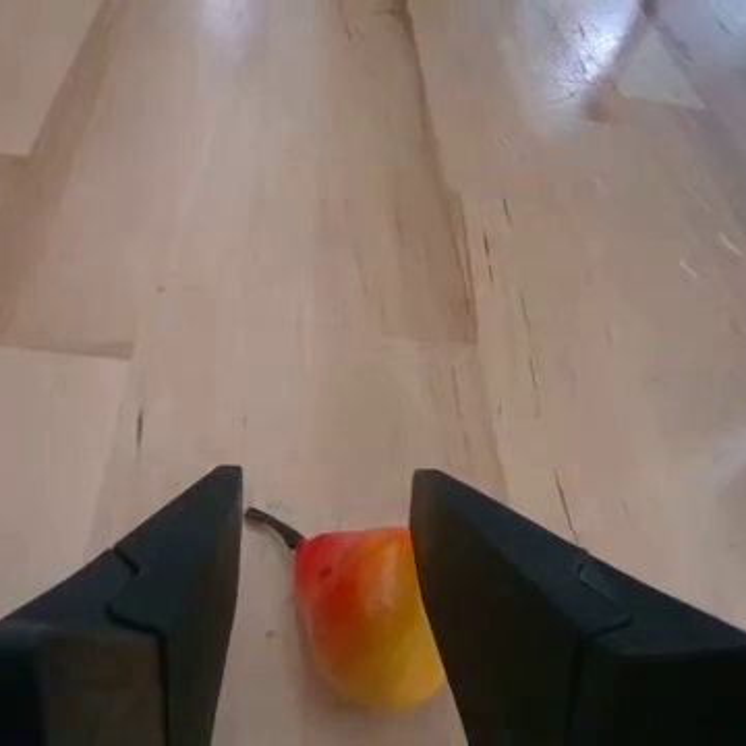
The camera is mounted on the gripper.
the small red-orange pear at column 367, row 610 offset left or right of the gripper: right 0.5 centimeters
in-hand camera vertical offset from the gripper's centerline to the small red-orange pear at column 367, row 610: down 2.0 centimeters
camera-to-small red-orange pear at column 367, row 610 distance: 11.2 centimeters
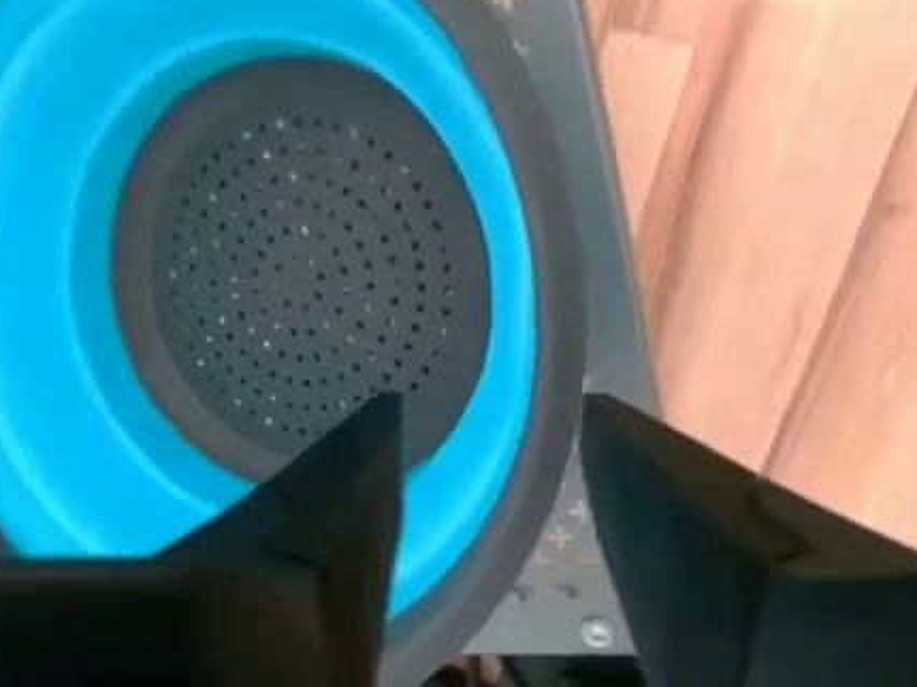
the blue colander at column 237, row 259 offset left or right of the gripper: left 7.6 centimeters
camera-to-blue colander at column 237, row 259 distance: 23.2 centimeters
